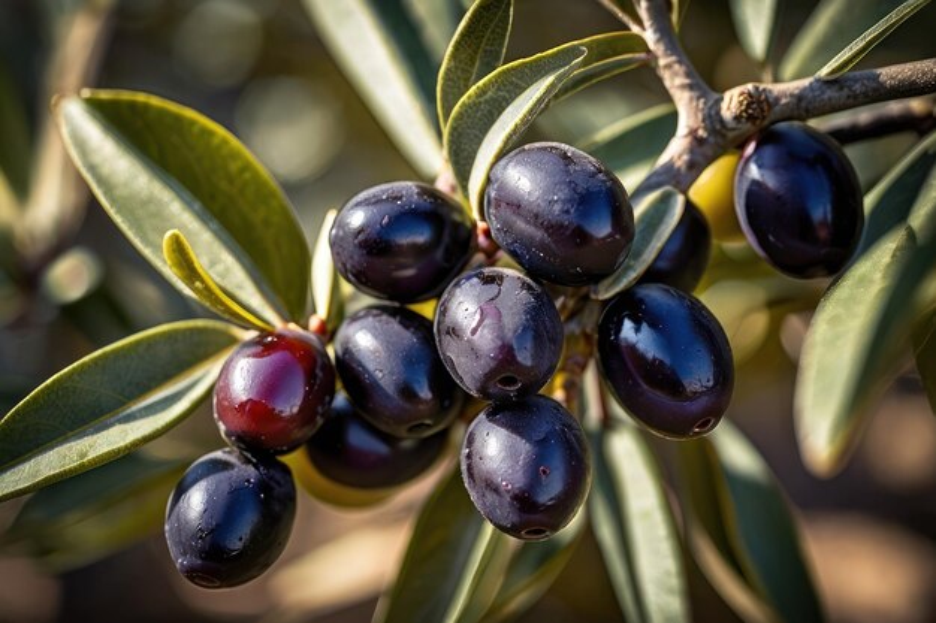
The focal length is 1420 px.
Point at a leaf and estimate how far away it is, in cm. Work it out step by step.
Pixel: (190, 196)
Edges: (65, 97), (307, 295)
Size in the image = √((307 - 65)² + (295 - 97)²) = 313 px
Real size ≈ 4.5 cm
Depth = focal length × real size / size in the image = 1420 × 4.5 / 313 = 20.4 cm
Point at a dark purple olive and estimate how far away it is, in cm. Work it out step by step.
Pixel: (799, 200)
Edges: (772, 126), (826, 275)
Size in the image = √((826 - 772)² + (275 - 126)²) = 158 px
Real size ≈ 2.1 cm
Depth = focal length × real size / size in the image = 1420 × 2.1 / 158 = 18.9 cm
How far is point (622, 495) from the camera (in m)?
0.238
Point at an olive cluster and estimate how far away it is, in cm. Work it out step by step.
Pixel: (495, 345)
Edges: (166, 513), (848, 172)
Size in the image = √((848 - 166)² + (513 - 172)²) = 762 px
Real size ≈ 9.6 cm
Depth = focal length × real size / size in the image = 1420 × 9.6 / 762 = 17.9 cm
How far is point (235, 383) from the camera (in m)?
0.180
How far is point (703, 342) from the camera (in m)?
0.173
